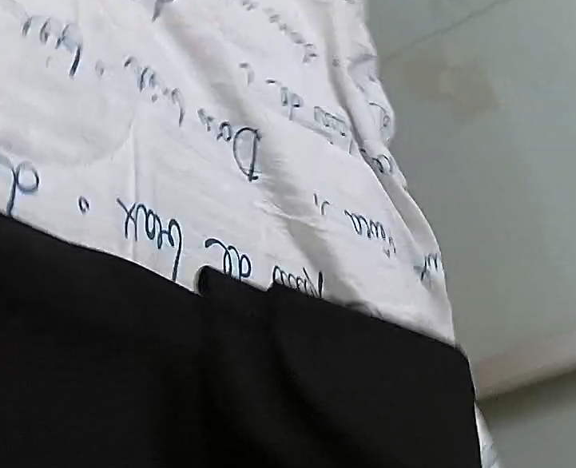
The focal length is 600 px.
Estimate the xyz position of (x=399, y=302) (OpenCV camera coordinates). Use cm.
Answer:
(5.9, 3.6, 30.9)

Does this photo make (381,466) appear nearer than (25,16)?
Yes

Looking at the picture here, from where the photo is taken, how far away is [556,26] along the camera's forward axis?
63.0cm

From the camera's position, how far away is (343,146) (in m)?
0.34

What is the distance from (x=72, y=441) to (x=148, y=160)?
109mm

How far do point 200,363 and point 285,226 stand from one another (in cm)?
9.4

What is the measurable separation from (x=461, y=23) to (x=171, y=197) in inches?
24.25

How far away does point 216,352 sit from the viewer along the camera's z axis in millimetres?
188

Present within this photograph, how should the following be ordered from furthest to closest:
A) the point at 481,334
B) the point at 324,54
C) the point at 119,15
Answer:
1. the point at 481,334
2. the point at 324,54
3. the point at 119,15

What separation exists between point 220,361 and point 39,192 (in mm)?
81

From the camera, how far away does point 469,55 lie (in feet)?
2.29

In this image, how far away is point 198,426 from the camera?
179mm

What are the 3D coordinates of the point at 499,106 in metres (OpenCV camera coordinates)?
(0.235, -0.153, 0.647)

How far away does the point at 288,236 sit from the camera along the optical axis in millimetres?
268

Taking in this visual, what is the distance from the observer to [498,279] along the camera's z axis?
0.59m

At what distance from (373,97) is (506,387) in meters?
0.33

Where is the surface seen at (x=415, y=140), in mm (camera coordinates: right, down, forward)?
(149, -115, 708)

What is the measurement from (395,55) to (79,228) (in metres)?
0.66

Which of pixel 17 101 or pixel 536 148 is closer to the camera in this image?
pixel 17 101

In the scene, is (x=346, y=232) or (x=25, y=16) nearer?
(x=25, y=16)

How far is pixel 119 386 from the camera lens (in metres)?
0.17

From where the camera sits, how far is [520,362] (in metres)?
0.54

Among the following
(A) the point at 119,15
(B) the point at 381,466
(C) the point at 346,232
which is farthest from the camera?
(C) the point at 346,232
